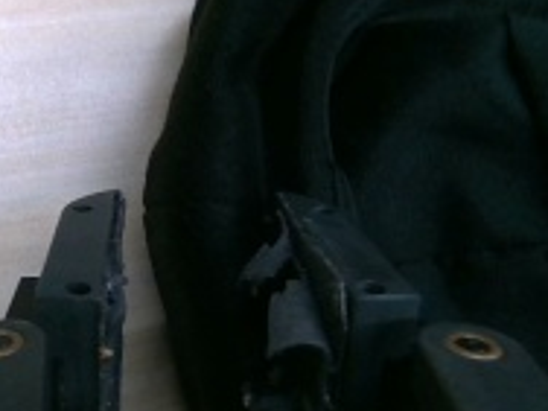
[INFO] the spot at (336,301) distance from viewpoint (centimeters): 8.2
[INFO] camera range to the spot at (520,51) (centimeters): 16.9
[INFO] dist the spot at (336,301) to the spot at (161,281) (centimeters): 4.6
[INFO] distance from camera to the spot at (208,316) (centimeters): 10.7
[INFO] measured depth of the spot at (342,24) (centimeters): 13.9
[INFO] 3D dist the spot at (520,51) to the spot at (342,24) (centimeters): 5.4
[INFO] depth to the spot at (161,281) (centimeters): 11.8
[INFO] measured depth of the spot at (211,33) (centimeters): 11.1
